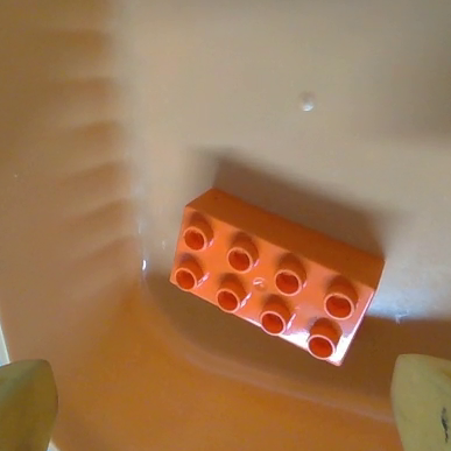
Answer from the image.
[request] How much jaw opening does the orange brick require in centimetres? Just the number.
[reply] 3.4
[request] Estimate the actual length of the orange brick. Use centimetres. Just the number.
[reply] 6.1
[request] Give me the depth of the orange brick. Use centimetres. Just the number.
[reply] 14.0
